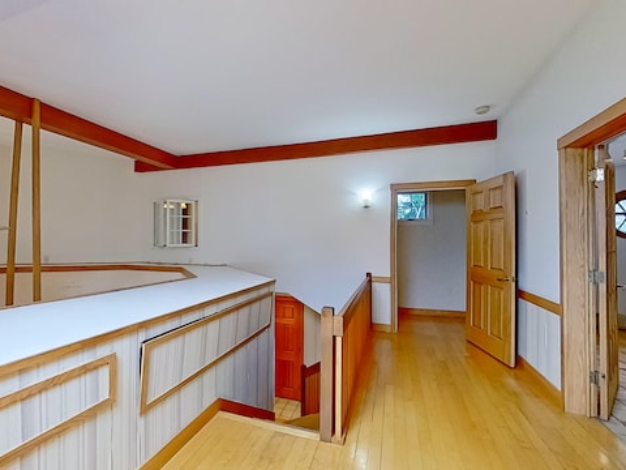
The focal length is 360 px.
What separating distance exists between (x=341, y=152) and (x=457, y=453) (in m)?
3.86

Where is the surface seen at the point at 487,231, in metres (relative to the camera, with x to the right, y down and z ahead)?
(1.83, -0.04, 4.04)

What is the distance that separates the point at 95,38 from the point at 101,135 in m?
2.21

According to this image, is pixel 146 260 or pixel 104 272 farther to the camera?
pixel 146 260

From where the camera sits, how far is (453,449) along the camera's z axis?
7.08 ft

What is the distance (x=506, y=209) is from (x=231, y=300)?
2.72 metres

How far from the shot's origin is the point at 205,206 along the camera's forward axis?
230 inches

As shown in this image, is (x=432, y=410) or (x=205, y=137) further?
(x=205, y=137)

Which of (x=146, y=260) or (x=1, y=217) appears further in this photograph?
(x=146, y=260)

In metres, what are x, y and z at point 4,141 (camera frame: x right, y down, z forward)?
(-4.37, -1.32, 4.78)

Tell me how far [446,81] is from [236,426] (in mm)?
3274

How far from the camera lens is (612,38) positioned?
7.26 ft

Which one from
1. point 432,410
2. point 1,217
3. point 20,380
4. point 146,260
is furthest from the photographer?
point 146,260

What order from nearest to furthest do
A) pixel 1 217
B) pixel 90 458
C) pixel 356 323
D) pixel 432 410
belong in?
pixel 90 458 → pixel 432 410 → pixel 356 323 → pixel 1 217

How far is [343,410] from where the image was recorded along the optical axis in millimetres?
2292

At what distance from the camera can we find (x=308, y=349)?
5.60 meters

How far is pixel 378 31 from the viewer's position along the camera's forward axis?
8.29 ft

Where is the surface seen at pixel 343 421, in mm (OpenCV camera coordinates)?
(183, 1168, 2310)

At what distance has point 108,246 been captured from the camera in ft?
19.9

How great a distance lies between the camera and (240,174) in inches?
223

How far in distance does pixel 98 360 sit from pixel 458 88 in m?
3.59

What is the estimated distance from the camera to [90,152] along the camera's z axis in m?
5.55

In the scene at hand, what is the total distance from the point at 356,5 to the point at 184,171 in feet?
14.6
